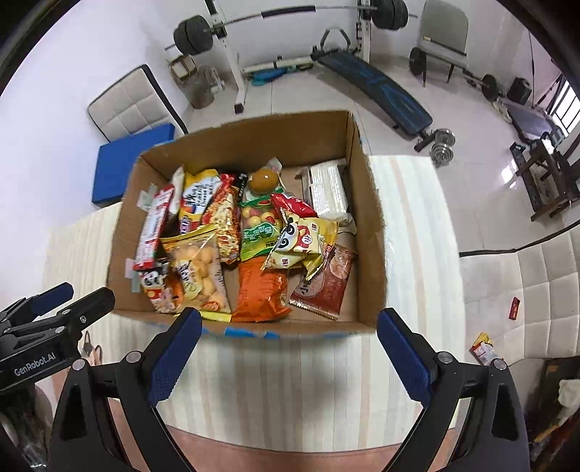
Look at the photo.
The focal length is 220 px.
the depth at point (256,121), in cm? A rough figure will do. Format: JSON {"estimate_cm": 24}
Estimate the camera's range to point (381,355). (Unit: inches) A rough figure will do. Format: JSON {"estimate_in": 10}
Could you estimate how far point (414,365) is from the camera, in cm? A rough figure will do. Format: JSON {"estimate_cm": 7}
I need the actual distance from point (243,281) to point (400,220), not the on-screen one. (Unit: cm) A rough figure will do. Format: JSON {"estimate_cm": 23}
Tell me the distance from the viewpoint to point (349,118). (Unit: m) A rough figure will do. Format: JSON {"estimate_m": 0.23}
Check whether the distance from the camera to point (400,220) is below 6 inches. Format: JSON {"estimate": false}
